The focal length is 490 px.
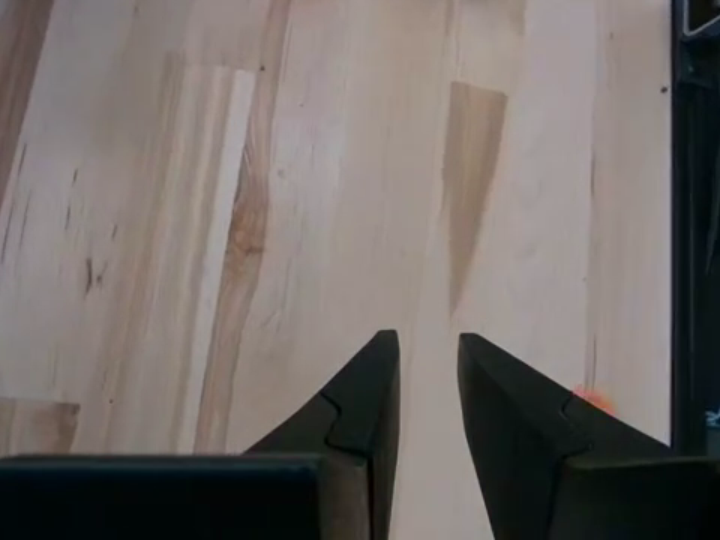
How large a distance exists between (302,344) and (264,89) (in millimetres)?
118

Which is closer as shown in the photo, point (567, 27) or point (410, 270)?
point (410, 270)

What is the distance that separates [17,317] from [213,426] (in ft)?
0.285

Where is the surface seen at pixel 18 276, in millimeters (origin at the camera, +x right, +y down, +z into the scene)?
(-134, 3, 195)

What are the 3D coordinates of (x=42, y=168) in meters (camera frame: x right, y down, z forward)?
(-0.129, -0.041, 0.203)

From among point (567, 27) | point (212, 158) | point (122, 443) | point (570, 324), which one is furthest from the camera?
point (567, 27)

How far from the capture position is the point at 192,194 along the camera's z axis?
0.212 m

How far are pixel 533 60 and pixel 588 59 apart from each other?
3.5 centimetres

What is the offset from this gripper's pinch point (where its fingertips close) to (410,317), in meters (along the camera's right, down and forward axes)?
(0.008, 0.002, 0.113)

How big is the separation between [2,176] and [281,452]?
20.4 cm

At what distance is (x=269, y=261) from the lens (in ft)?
0.702

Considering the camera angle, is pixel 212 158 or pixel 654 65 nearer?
pixel 212 158

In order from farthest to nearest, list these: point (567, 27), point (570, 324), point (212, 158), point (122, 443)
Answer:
point (567, 27) → point (570, 324) → point (212, 158) → point (122, 443)

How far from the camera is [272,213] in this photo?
0.218 meters

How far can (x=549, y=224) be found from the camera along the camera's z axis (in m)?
0.242

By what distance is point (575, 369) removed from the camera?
0.233 metres

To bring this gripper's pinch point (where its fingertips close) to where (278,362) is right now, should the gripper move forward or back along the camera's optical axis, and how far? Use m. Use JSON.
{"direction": "forward", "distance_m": 0.100}

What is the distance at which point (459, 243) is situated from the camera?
23.2 centimetres

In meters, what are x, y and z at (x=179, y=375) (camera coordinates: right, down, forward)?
(-0.073, 0.043, 0.201)

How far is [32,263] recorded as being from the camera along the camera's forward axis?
0.197m

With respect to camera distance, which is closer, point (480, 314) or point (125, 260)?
point (125, 260)

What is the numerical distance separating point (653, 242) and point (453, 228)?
0.114m

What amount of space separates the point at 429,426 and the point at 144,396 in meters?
0.120

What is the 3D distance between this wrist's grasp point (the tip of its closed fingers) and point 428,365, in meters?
0.115

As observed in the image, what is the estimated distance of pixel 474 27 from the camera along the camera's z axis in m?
0.251

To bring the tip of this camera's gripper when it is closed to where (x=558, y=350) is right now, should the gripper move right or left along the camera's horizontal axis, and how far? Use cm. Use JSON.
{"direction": "right", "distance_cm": 8.2}

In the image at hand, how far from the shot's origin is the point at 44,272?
197mm
